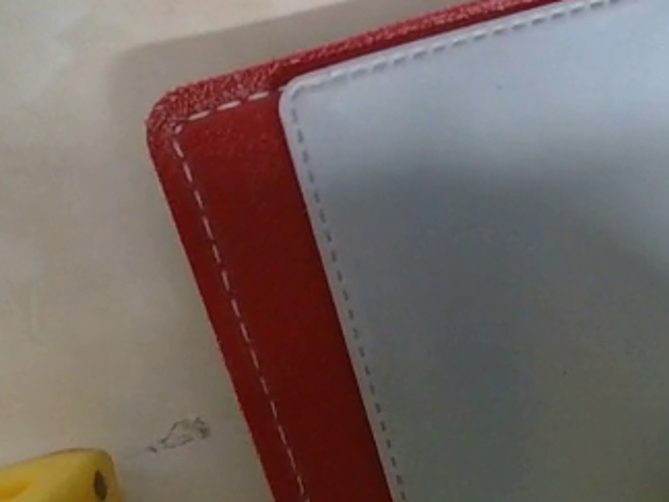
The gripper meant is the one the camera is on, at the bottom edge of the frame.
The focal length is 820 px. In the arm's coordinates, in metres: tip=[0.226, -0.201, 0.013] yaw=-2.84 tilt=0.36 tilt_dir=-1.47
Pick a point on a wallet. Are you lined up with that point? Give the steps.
Wallet: pixel (546, 244)
Where the gripper would land: (404, 495)
Gap right in the picture ≈ 0.016 m
Gap up in the picture ≈ 0.030 m
Picture right, in the arm's axes = (cos(yaw), sin(yaw)) = (cos(-2.84), sin(-2.84)) = (-0.955, -0.297)
Picture up, in the arm's axes = (-sin(yaw), cos(yaw)) = (0.297, -0.955)
Move = gap right * picture right + gap up * picture up = 0.016 * (-0.955, -0.297) + 0.030 * (0.297, -0.955) = (-0.006, -0.033) m
Goal = tip + move = (0.226, -0.201) + (-0.006, -0.033) = (0.220, -0.234) m
Distance to move = sqrt((-0.006)^2 + (-0.033)^2) = 0.034 m
Lined up (within 0.02 m)? 0.034 >= 0.02, so no
